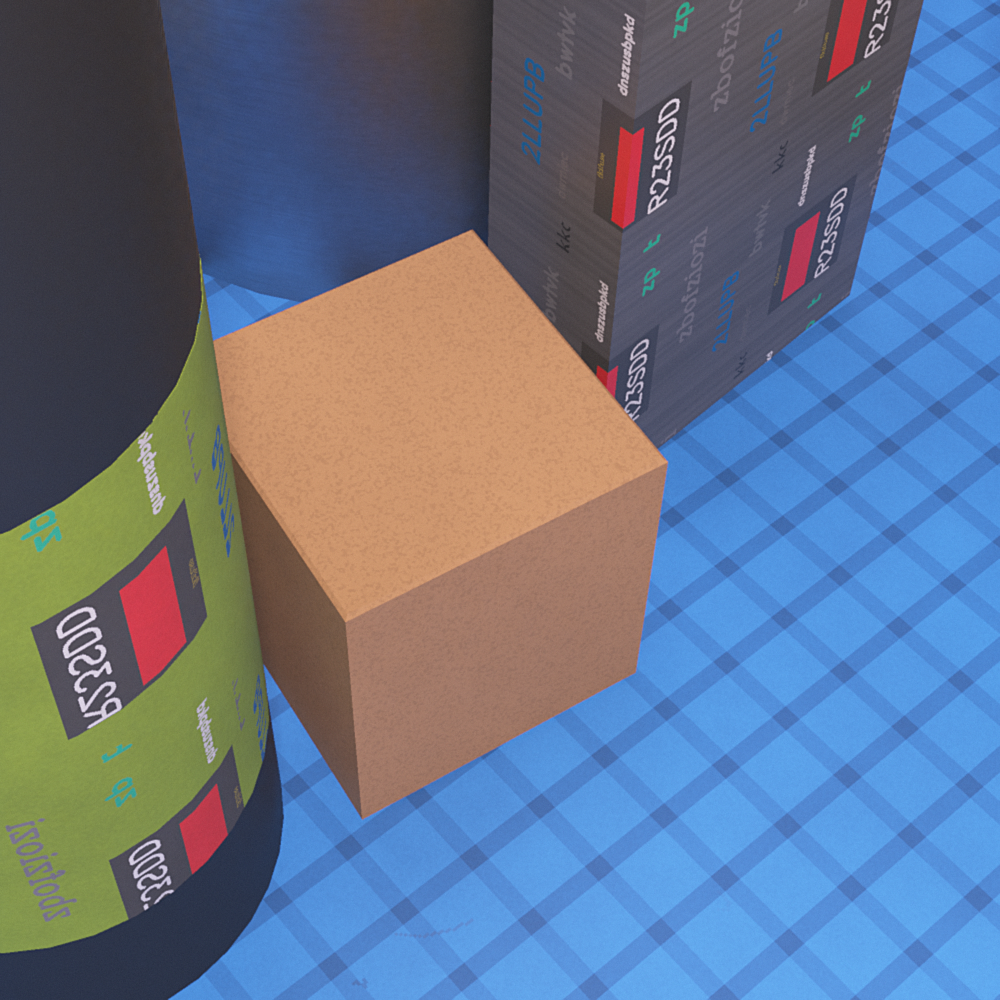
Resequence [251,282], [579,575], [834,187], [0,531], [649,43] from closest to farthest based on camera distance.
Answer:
[0,531], [649,43], [579,575], [834,187], [251,282]

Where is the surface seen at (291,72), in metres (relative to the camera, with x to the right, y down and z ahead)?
(-0.045, -0.092, 0.401)

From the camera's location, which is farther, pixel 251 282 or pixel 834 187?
pixel 251 282

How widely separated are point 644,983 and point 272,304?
7.66 inches

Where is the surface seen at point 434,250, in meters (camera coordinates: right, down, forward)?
(-0.013, -0.050, 0.371)

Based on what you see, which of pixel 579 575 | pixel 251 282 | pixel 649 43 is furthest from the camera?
pixel 251 282

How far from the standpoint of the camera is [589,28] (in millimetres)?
330

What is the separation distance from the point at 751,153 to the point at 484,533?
0.346 ft

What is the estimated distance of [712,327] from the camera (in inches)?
16.46

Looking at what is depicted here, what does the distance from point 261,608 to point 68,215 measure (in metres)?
0.180

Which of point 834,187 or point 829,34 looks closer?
point 829,34

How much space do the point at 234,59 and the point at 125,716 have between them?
17.8 centimetres

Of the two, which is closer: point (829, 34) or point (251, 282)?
point (829, 34)

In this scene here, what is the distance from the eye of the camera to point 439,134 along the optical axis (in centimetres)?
41.5

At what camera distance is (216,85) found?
411 mm

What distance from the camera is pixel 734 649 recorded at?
0.406 metres

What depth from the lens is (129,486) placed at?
24.5 cm

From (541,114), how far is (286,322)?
2.48 inches

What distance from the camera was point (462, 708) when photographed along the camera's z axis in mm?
368

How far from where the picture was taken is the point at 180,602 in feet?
0.898

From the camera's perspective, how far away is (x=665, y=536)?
1.390 feet

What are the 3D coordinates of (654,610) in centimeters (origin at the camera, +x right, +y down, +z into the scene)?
(3.4, 2.4, 41.2)

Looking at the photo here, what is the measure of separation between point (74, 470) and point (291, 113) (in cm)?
19.7
